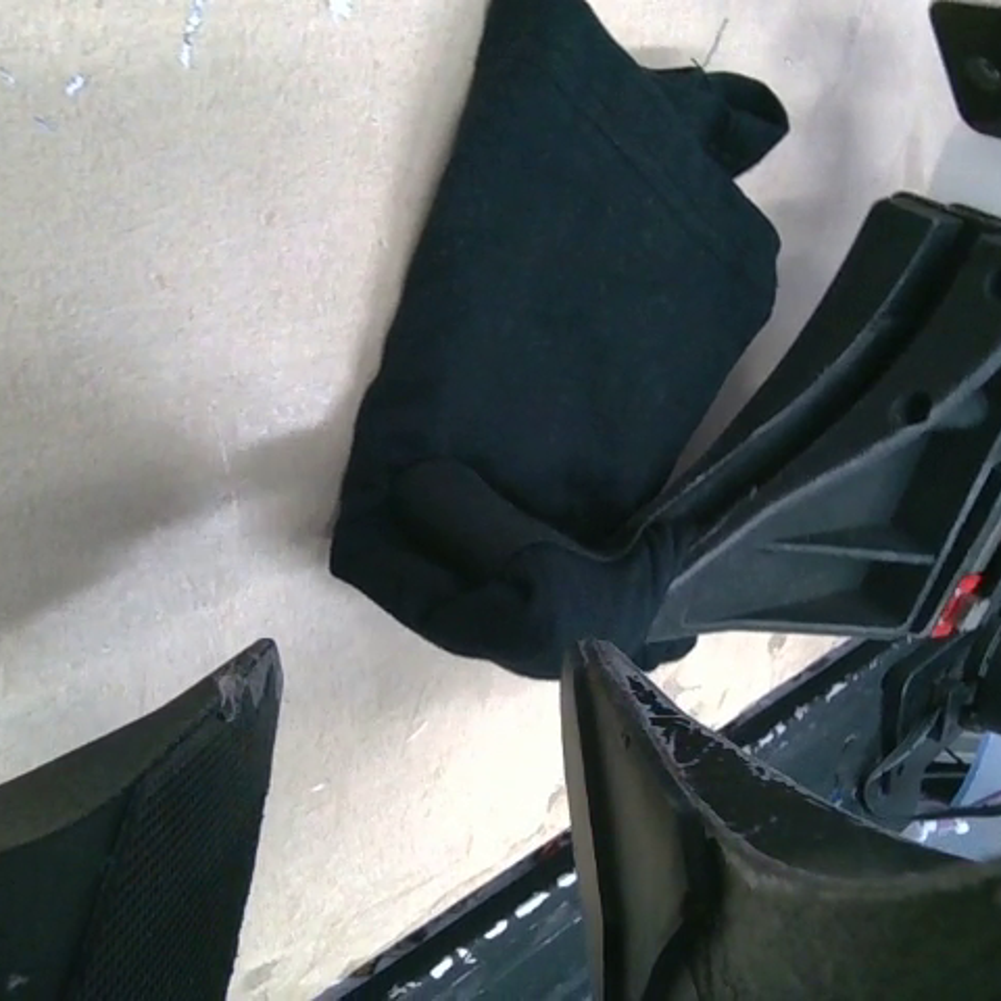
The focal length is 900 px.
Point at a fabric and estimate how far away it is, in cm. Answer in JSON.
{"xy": [587, 301], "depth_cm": 22.4}
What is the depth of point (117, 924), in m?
0.078
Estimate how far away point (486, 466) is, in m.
0.215
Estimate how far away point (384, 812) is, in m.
0.230
